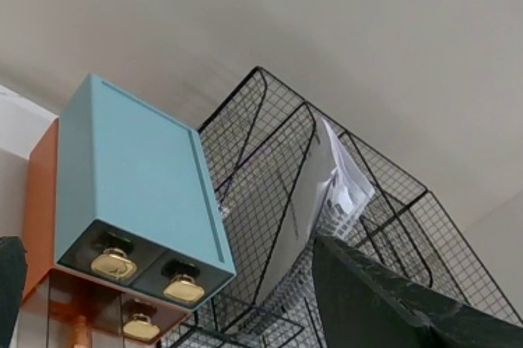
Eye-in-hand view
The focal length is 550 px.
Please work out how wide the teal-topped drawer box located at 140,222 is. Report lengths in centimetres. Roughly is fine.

~17 cm

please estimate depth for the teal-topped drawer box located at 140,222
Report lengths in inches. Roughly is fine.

~19 in

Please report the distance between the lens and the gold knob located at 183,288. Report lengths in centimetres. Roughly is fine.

~52 cm

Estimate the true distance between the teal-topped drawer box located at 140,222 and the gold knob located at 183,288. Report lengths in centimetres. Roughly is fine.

~8 cm

